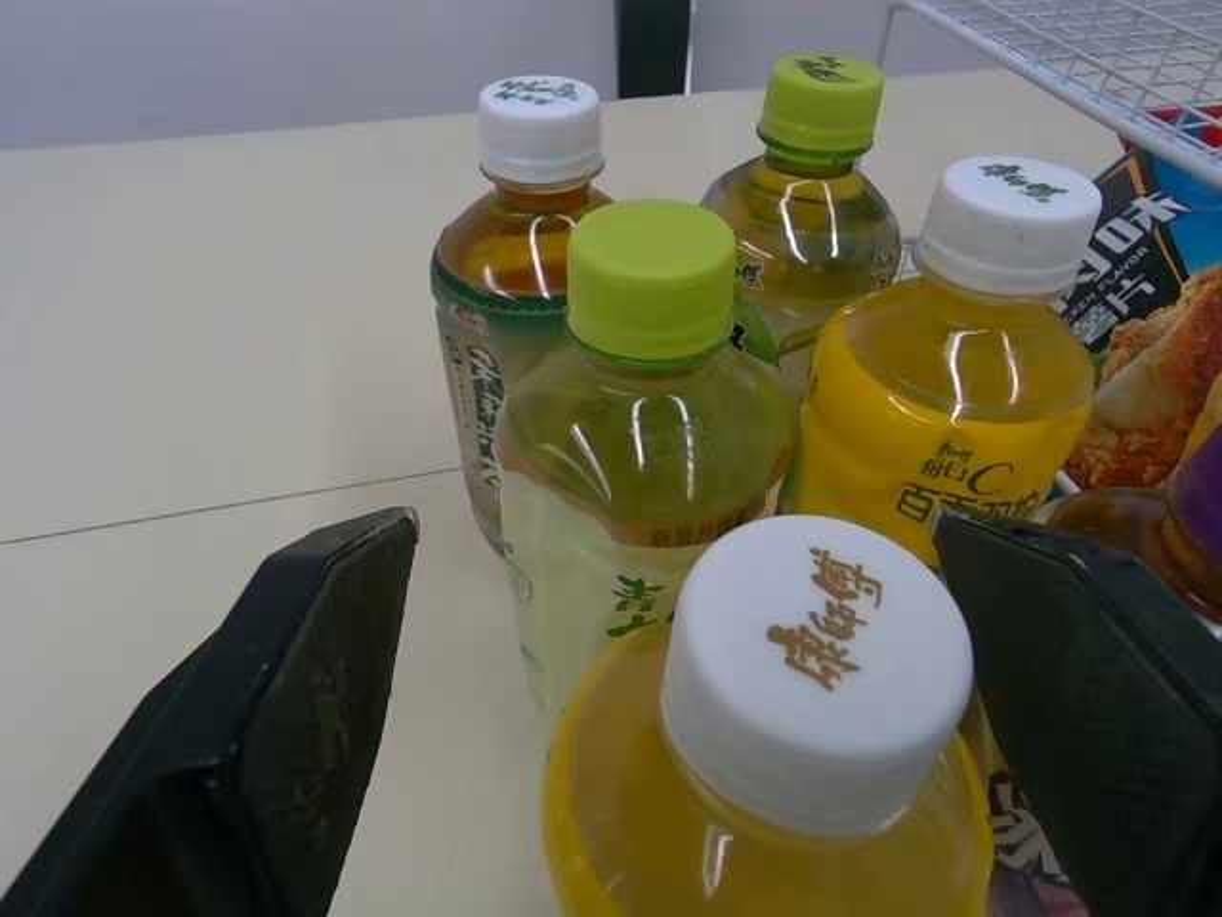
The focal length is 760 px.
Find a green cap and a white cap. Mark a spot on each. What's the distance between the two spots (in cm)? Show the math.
Green cap: at (652, 262), depth ≈ 12.6 cm
White cap: at (829, 759), depth ≈ 6.7 cm
Offset across the image ≈ 6.1 cm
Depth offset = 12.6 − 6.7 = 5.9 cm
Straight-line distance = √(offset across the image² + depth offset²) = √(6.1² + 5.9²) = 8.5 cm
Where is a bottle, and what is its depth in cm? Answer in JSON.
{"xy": [757, 759], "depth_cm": 7.0}
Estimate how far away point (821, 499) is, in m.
0.184
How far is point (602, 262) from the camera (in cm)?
12.6
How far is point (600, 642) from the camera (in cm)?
16.6
